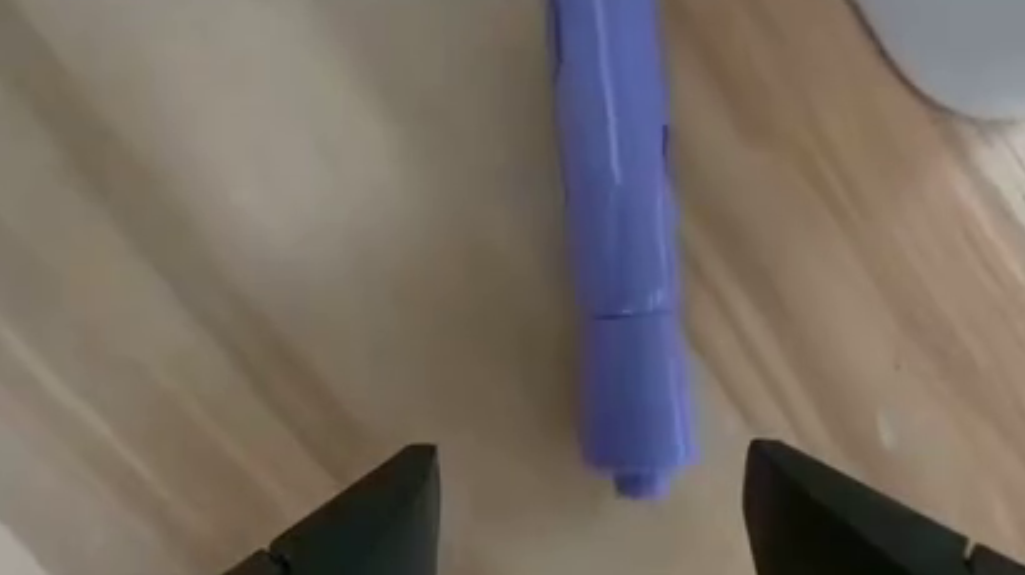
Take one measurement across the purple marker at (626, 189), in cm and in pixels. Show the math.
Real size ~ 1.6 cm
Edge pixels: (566, 194), (670, 186)
Size in pixels = sqrt((670 - 566)**2 + (194 - 186)**2) = 104 px
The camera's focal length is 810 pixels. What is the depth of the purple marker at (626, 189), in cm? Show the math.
Distance from the camera = focal length * real size / size in pixels = 810 * 1.6 / 104 = 12.5 cm
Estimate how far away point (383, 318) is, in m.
0.13
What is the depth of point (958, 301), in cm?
14.3
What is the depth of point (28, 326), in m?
0.13
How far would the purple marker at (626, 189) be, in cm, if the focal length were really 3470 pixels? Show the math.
Distance from the camera = focal length * real size / size in pixels = 3470 * 1.6 / 104 = 53.4 cm
